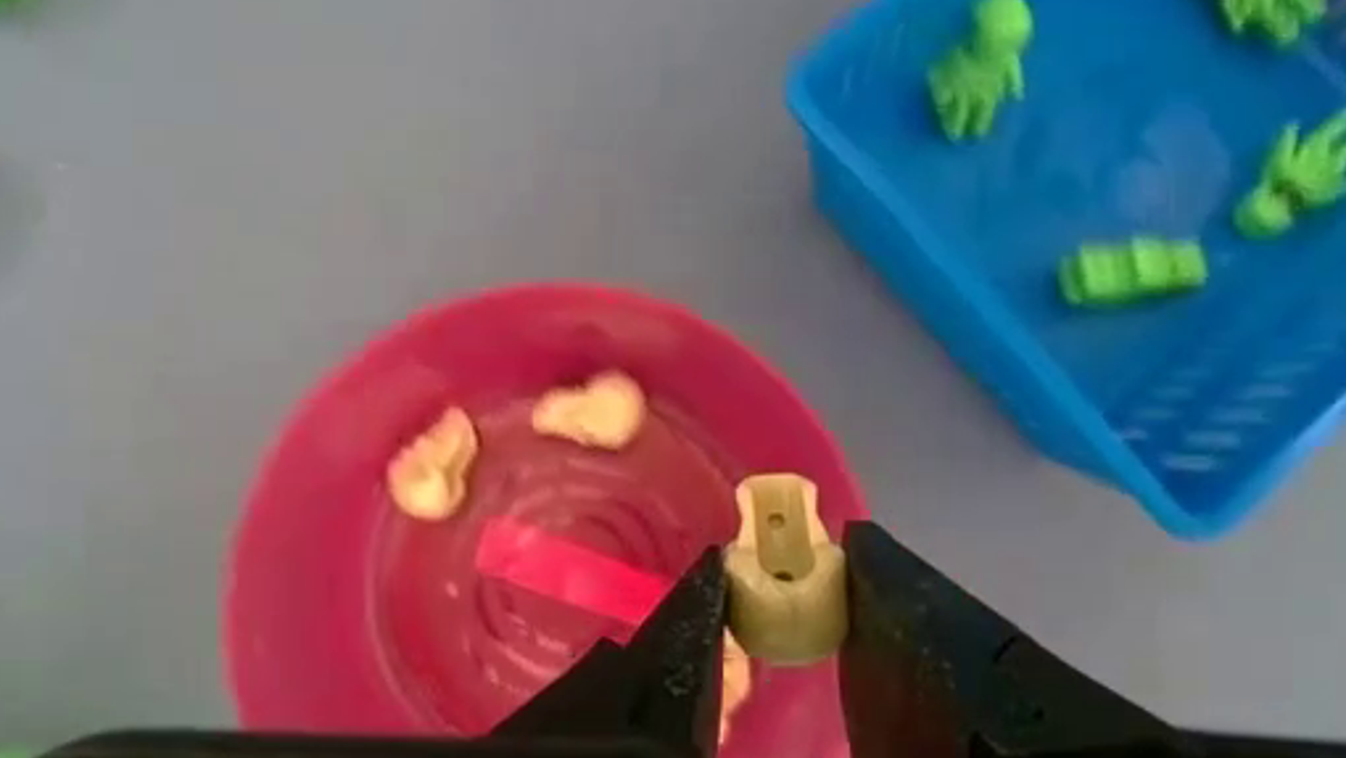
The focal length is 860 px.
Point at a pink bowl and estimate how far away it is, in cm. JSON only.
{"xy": [386, 643], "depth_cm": 19.0}
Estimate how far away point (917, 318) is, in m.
0.205
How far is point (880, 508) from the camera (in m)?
0.203
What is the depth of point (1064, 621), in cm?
20.3
